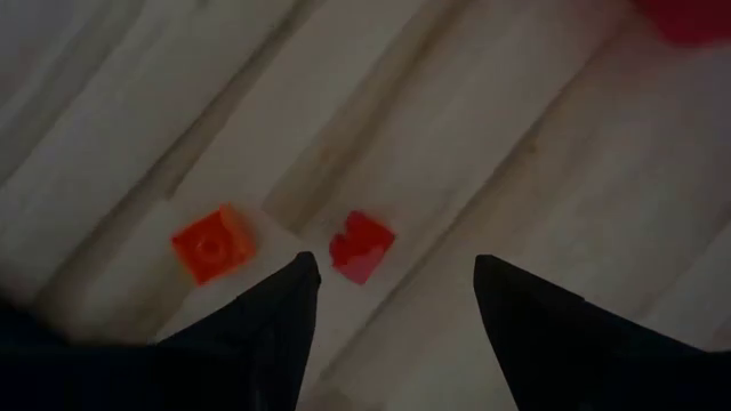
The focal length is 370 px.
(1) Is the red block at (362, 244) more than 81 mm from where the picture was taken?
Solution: yep
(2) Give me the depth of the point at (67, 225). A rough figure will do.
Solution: approximately 206 mm
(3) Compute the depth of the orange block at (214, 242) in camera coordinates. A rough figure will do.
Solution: approximately 191 mm
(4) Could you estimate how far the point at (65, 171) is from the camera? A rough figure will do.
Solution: approximately 202 mm
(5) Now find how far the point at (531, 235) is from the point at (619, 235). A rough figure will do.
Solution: approximately 57 mm
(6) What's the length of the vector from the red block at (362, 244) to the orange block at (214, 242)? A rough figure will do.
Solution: approximately 77 mm
